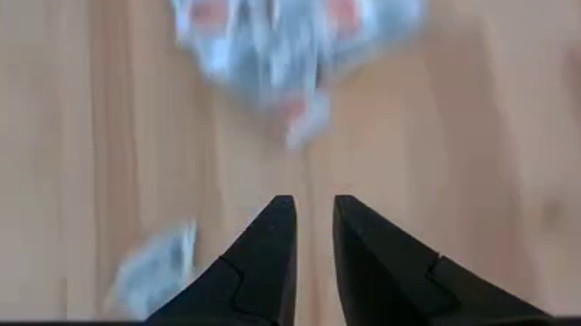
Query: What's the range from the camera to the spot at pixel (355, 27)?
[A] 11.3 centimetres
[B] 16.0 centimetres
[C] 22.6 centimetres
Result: [C] 22.6 centimetres
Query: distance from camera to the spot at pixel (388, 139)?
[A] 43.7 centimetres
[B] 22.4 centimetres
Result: [B] 22.4 centimetres
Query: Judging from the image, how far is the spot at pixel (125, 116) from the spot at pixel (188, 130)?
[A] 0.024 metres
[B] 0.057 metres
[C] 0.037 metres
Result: [C] 0.037 metres
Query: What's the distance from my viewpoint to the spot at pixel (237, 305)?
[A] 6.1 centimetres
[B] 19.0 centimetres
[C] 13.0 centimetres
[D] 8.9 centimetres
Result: [A] 6.1 centimetres
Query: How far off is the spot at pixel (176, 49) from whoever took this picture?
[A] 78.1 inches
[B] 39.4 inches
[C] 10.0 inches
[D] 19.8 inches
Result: [C] 10.0 inches
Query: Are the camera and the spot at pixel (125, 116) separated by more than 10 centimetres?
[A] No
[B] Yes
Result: [B] Yes
